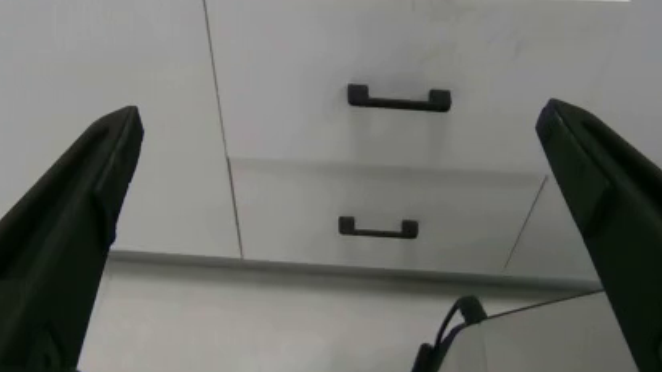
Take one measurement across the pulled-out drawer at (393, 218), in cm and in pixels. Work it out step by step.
Real size ≈ 35.9 cm
Edge pixels: (237, 211), (522, 225)
Apparent size = √((522 − 237)² + (225 − 211)²) = 285 px
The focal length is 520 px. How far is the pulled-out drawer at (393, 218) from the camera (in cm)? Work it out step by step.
Distance = focal length × real size / apparent size = 520 × 35.9 / 285 = 65.5 cm
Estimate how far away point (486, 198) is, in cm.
62.0
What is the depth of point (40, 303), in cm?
7.8
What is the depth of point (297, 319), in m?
0.770
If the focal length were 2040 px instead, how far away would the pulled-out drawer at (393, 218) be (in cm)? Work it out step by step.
Distance = focal length × real size / apparent size = 2040 × 35.9 / 285 = 257.0 cm
